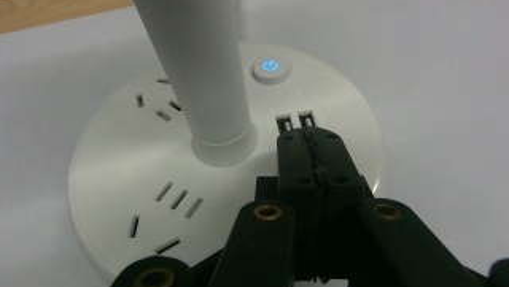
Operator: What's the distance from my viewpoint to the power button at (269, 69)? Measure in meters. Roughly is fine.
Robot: 0.15 m.
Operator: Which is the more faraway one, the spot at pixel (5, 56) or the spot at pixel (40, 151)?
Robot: The spot at pixel (5, 56).
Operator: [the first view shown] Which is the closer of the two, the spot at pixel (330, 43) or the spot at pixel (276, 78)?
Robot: The spot at pixel (276, 78).
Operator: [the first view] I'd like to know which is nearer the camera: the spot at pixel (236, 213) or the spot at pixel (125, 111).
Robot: The spot at pixel (236, 213).
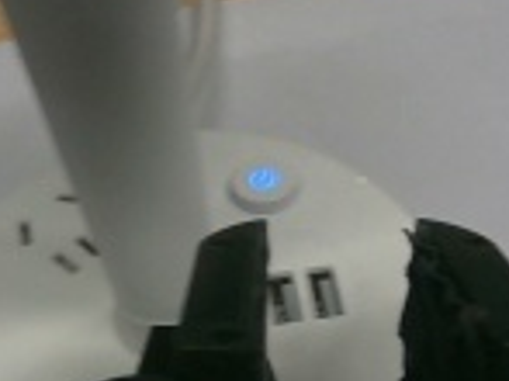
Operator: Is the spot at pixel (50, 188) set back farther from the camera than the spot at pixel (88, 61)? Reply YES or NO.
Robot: YES.
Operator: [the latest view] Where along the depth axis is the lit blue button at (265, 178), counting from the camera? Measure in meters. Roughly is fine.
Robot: 0.18 m.
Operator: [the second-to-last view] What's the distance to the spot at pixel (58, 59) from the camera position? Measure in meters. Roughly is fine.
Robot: 0.22 m.
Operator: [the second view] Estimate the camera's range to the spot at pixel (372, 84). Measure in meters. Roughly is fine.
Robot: 0.25 m.
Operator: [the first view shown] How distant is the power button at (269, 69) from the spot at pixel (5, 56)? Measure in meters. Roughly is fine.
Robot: 0.18 m.
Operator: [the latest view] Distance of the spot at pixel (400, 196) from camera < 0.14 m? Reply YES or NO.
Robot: NO.
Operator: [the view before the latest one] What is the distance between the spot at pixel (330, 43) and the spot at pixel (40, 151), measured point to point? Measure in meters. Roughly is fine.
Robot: 0.16 m.
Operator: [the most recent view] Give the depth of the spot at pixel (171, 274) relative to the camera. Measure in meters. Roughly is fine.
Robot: 0.13 m.
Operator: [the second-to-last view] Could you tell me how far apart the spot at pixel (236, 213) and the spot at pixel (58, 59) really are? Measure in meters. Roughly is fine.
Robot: 0.17 m.
